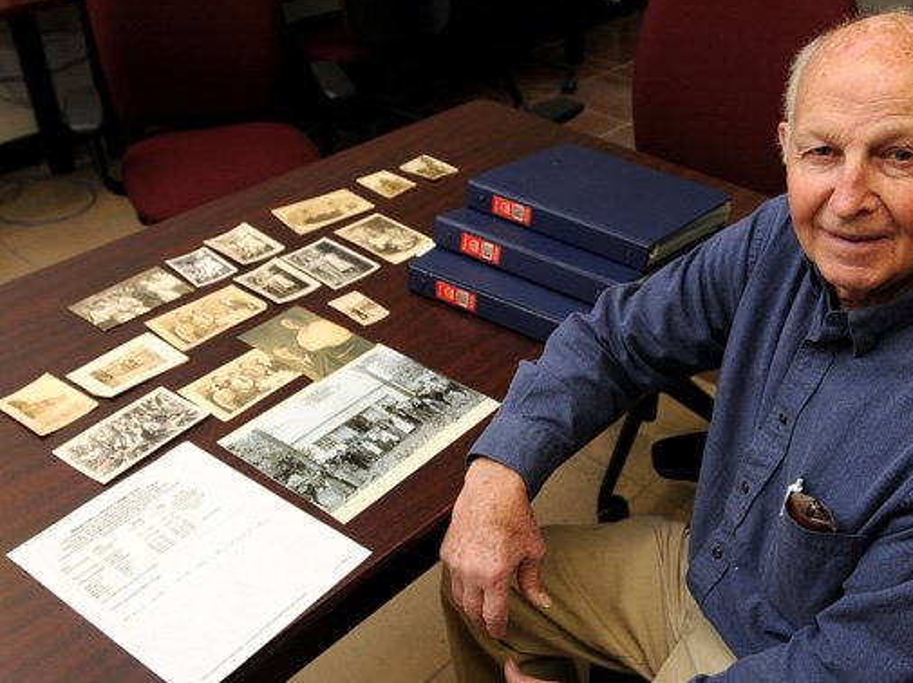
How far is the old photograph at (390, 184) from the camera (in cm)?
174.2
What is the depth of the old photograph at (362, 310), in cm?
141.7
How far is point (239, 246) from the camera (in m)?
1.535
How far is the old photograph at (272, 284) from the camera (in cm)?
145.8
